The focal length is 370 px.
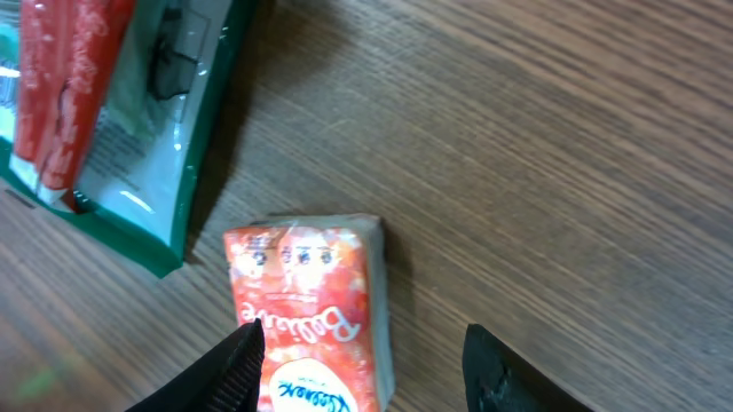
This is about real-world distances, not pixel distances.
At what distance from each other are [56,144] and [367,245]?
0.379 ft

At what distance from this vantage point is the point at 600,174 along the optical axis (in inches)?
4.46

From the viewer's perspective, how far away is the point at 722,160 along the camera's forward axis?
103 mm

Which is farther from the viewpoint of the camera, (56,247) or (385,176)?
(56,247)

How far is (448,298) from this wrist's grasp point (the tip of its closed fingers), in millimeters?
52

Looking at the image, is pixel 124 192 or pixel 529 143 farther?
pixel 124 192

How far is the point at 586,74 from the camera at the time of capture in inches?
4.33

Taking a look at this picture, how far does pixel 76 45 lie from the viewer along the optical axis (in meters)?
0.100

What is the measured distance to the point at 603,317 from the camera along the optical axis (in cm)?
12.0

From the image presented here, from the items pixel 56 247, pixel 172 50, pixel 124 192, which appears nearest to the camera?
pixel 172 50

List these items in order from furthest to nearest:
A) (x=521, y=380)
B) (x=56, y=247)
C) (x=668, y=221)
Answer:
(x=56, y=247) > (x=668, y=221) > (x=521, y=380)

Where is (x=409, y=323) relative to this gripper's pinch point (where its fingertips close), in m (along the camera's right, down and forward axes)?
(0.018, 0.011, 0.047)

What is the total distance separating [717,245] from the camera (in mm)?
107

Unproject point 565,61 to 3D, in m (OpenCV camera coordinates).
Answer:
(0.061, -0.043, 0.111)

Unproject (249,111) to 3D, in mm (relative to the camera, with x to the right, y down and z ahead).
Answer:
(-45, -37, 148)

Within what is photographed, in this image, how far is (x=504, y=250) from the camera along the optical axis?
126 mm

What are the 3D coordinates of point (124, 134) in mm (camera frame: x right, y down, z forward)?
(-98, -29, 151)

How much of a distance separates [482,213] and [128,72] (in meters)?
0.132

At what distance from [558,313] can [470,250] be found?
0.116 feet

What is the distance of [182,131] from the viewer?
5.53 inches

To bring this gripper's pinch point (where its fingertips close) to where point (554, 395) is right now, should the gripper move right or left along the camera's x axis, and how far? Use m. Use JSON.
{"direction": "right", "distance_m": 0.031}

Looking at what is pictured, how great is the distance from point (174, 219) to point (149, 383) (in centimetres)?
10.5

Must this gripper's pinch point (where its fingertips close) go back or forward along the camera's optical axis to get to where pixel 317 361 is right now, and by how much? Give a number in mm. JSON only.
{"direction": "forward", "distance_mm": 32}

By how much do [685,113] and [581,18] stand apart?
40 mm

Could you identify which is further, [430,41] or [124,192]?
[124,192]

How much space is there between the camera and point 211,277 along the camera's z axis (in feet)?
0.557
